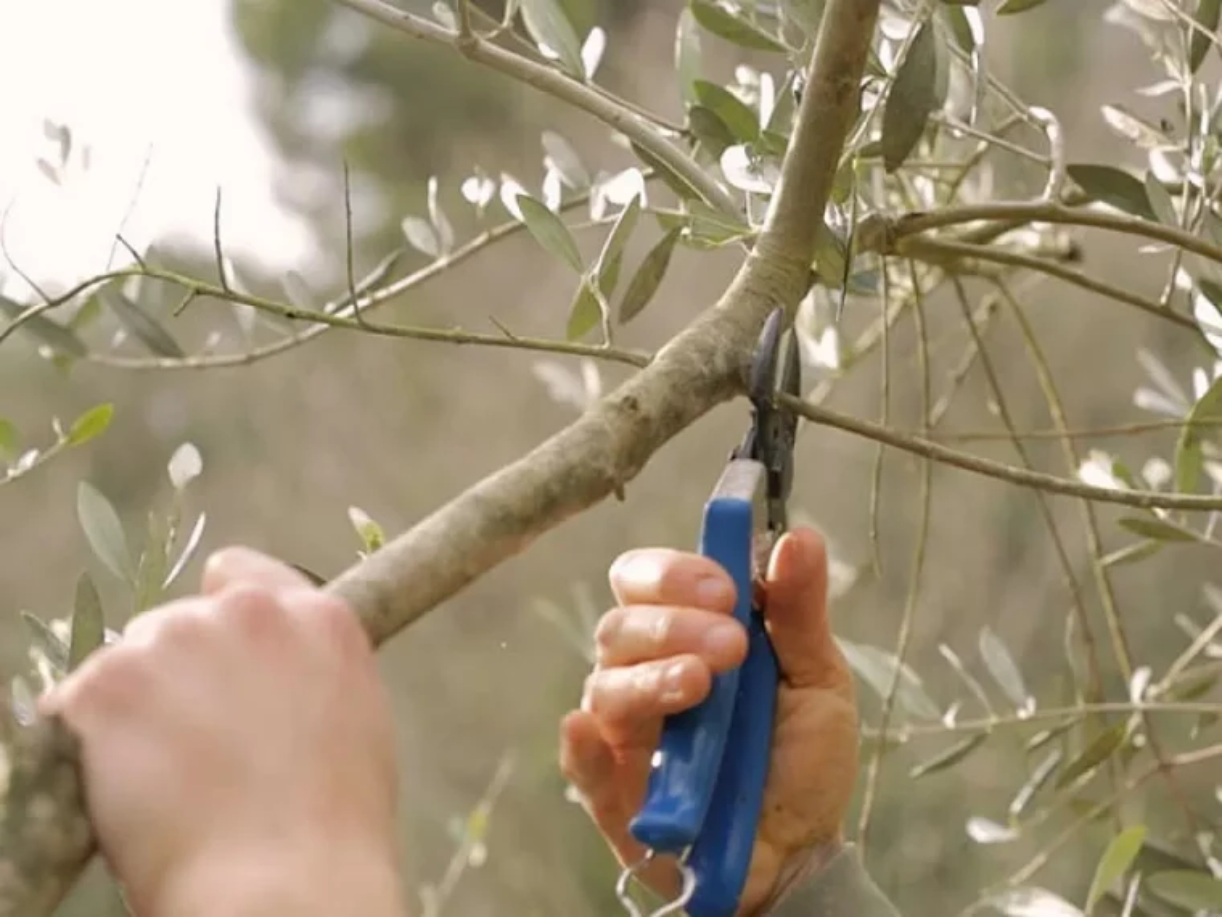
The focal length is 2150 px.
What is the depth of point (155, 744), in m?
0.542
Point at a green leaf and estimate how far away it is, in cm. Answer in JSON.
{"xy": [910, 98], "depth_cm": 70.5}
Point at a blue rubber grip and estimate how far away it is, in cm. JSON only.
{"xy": [709, 716], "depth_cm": 64.8}
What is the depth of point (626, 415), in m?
0.611
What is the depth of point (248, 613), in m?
0.565
